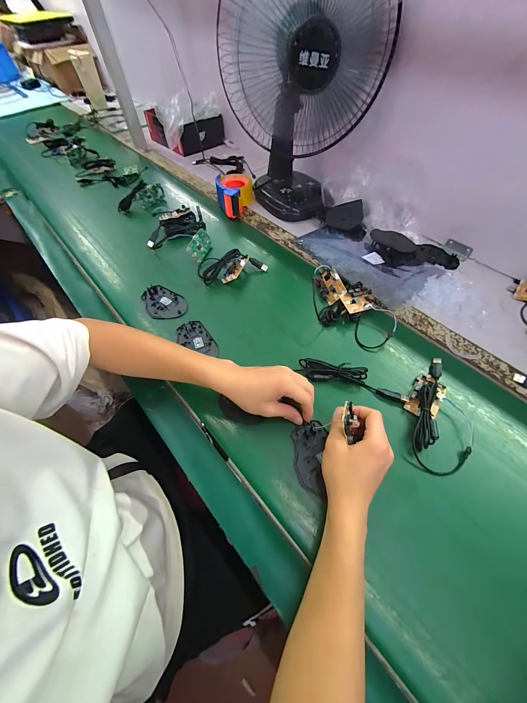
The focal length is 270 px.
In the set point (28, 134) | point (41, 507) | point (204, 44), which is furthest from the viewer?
point (28, 134)

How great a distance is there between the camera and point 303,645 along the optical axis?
24.2 cm

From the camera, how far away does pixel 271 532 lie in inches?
12.75

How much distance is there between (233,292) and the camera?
58.0cm

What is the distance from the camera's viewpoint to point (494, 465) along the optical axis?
0.370 m

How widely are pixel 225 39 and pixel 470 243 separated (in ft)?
2.157

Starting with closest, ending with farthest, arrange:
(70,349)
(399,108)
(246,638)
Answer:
(70,349)
(399,108)
(246,638)

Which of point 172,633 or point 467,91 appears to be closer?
point 172,633

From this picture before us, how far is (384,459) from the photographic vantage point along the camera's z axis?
1.032 ft

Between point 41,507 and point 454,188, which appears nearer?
point 41,507

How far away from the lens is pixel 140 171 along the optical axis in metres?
0.927

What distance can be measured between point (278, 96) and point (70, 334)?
0.601m

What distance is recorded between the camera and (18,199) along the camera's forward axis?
858 mm

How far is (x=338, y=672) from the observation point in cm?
22.1

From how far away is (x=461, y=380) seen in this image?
444 millimetres

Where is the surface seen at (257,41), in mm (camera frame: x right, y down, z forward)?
(-10, -566, 484)

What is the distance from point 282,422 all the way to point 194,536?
11.34 inches

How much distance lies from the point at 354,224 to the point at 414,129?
22.1 cm

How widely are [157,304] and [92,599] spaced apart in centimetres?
45.7

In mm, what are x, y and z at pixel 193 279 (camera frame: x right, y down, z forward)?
(-159, -164, 604)

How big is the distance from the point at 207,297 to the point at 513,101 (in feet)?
2.140

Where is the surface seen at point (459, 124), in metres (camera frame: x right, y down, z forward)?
(0.391, -0.453, 0.529)

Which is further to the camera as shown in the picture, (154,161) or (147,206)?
(154,161)
